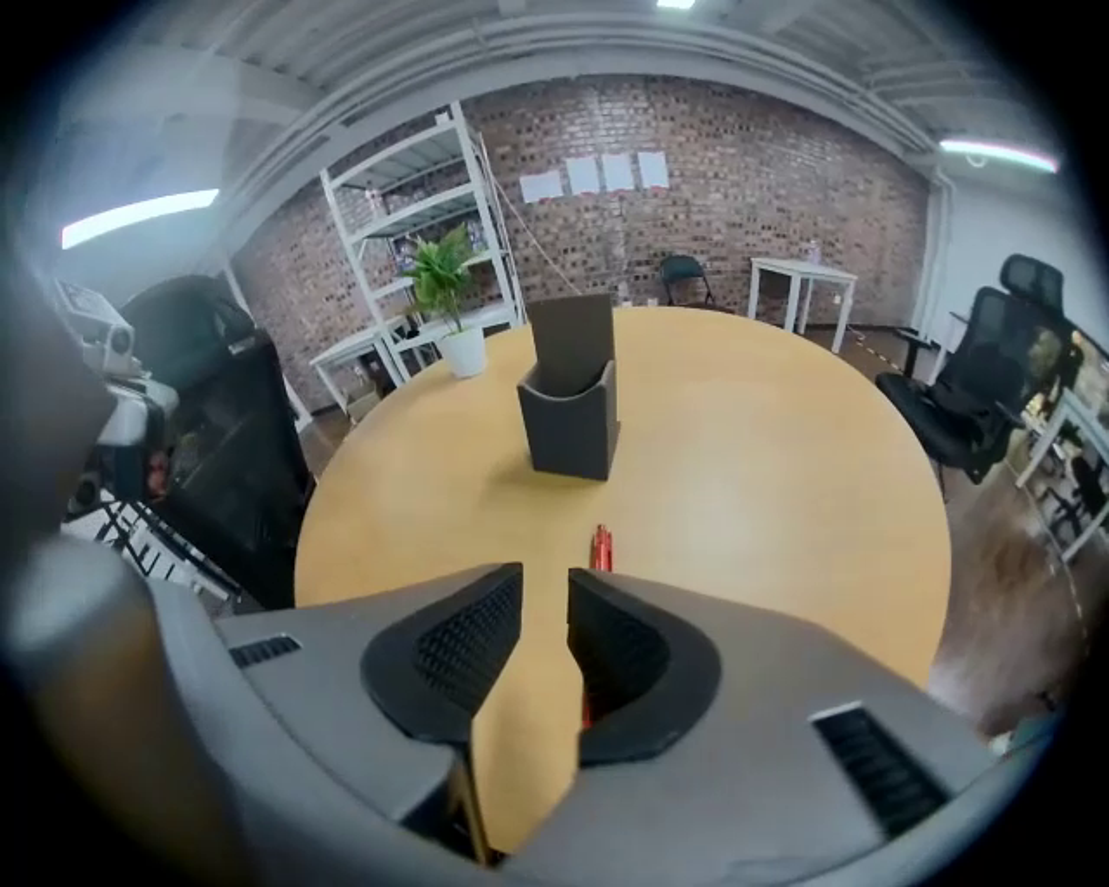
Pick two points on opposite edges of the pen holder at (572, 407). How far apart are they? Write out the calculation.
Physical size: about 17.3 cm
Opposite edges: (564, 297), (569, 476)
Size in pixels = sqrt((569 - 564)^2 + (476 - 297)^2) = 179 px
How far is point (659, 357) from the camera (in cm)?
43.5
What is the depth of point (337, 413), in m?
2.607
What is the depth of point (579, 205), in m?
1.574
